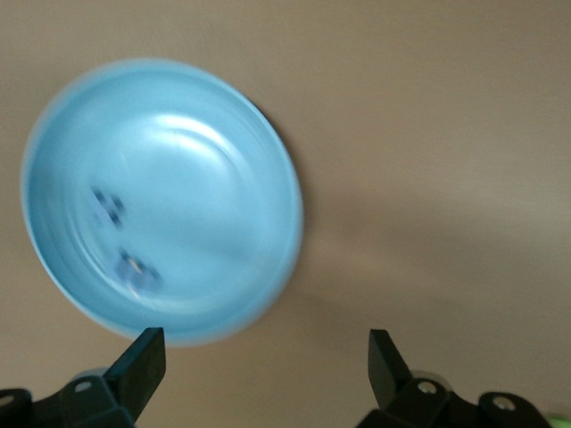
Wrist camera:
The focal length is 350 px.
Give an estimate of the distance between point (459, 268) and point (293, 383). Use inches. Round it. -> 6 inches
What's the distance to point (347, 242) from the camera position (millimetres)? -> 266 millimetres
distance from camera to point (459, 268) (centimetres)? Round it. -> 26 centimetres
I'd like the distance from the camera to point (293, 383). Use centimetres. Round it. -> 29 centimetres
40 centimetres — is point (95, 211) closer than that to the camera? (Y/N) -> Y
